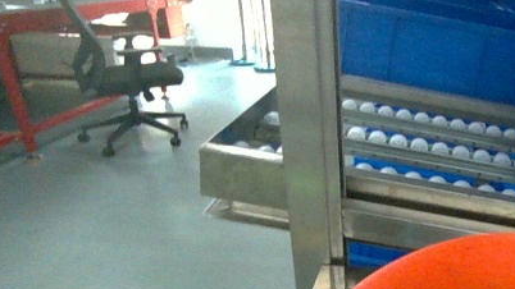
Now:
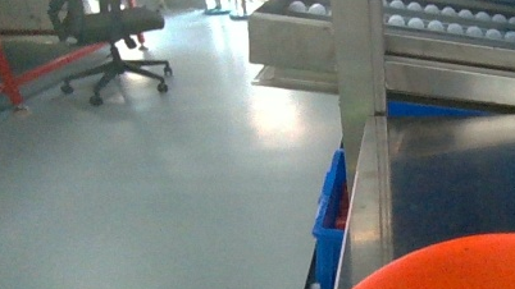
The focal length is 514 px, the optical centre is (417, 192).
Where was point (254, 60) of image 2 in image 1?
[205, 193]
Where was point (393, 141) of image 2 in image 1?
out of view
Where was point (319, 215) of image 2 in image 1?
out of view
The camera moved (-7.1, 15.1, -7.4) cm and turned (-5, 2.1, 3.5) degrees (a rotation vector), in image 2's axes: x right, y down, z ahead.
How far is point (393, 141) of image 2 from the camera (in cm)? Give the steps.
In image 1: out of view, so can't triangulate
Depth by eye ≈ 65.3 cm
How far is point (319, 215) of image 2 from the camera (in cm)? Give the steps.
In image 1: out of view, so can't triangulate
Depth by eye ≈ 101.0 cm
